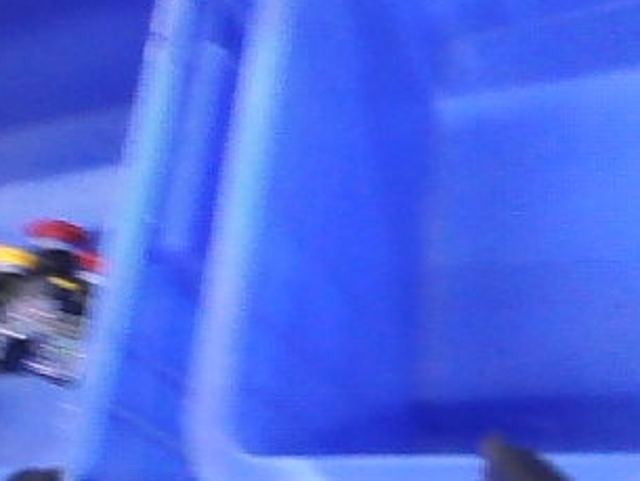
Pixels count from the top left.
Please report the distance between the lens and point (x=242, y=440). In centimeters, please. ~33.4 centimeters
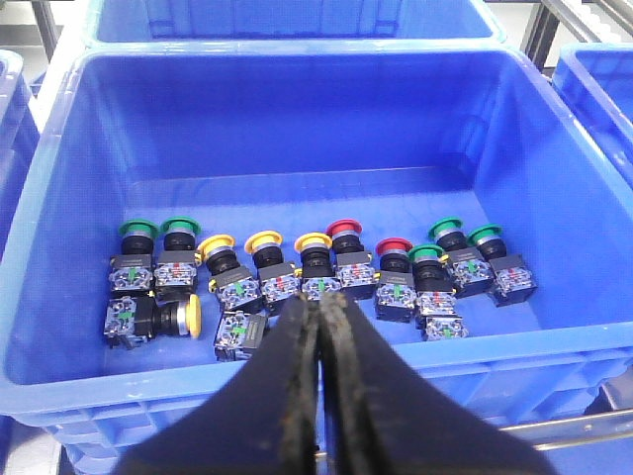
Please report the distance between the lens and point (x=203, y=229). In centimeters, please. ~50.8 centimeters
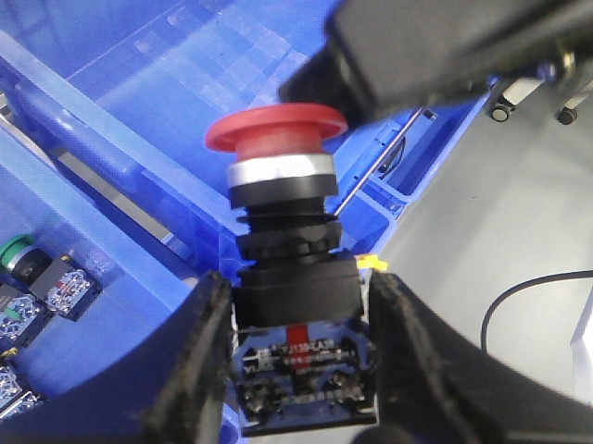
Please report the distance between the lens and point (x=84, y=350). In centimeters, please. ~37.3 centimeters
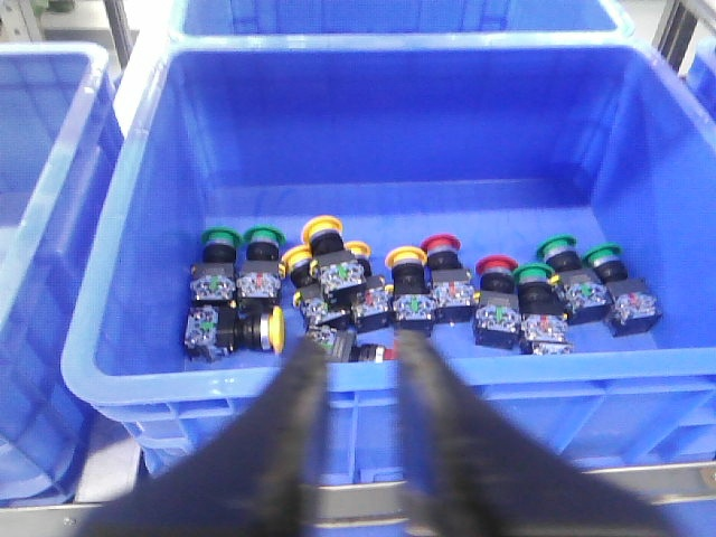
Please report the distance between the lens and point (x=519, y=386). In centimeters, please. ~29.0 centimeters
